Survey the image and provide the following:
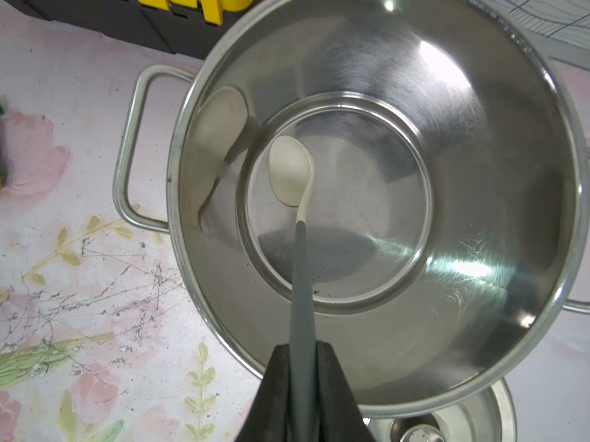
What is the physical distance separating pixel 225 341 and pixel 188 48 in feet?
1.032

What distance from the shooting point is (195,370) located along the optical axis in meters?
0.331

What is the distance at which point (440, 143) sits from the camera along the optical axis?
27.2 centimetres

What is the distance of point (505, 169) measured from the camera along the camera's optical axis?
0.202 metres

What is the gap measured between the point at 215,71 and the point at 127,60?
0.267m

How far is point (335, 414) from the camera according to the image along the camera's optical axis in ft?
0.204

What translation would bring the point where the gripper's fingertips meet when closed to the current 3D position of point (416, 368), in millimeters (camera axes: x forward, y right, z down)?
(89, 88, 54)

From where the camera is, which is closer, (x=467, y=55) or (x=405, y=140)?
(x=467, y=55)

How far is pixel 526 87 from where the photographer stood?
0.164 m

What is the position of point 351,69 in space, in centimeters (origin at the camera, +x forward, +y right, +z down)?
(24.9, 5.8, -14.4)

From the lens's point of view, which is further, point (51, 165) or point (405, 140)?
point (51, 165)

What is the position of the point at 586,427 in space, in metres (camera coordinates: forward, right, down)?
(0.318, 0.378, 0.250)

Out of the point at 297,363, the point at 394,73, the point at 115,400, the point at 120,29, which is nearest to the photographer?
the point at 297,363

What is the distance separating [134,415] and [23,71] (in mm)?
451

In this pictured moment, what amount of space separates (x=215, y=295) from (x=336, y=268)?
18.3 cm

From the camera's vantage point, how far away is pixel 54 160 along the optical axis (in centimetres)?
33.5

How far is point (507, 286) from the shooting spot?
185 mm

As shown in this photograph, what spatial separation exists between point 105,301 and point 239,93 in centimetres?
31.4

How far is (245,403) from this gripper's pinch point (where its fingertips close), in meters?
0.299

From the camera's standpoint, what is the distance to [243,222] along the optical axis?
31.4cm

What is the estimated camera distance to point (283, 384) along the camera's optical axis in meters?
0.073

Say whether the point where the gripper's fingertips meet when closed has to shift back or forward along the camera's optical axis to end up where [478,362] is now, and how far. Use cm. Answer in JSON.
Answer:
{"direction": "forward", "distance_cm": 6.7}

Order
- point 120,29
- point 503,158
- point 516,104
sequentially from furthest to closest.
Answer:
point 120,29 → point 503,158 → point 516,104

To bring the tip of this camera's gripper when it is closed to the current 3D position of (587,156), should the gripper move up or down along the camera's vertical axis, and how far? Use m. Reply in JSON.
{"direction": "up", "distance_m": 0.086}

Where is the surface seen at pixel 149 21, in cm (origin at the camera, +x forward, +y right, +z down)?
(26.2, -15.5, -19.8)

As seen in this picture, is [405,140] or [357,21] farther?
[405,140]

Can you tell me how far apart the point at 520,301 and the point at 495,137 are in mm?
122
